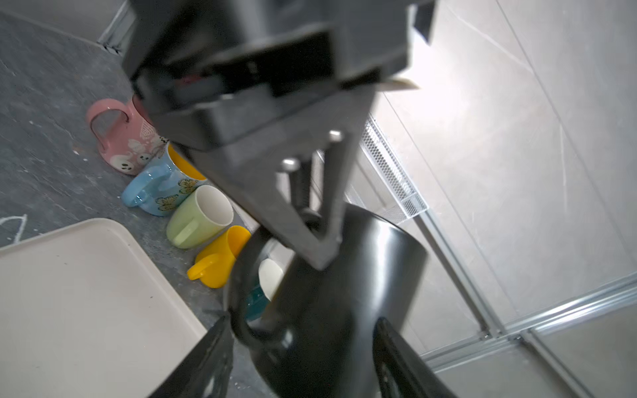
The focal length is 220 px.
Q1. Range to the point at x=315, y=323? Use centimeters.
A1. 11 centimeters

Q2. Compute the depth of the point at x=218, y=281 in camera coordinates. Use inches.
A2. 16 inches

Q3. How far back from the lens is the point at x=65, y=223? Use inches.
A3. 12 inches

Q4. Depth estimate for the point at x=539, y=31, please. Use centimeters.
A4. 45 centimeters

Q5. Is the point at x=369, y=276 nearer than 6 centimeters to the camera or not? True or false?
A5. false

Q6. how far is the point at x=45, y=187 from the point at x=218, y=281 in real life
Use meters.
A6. 0.27 meters

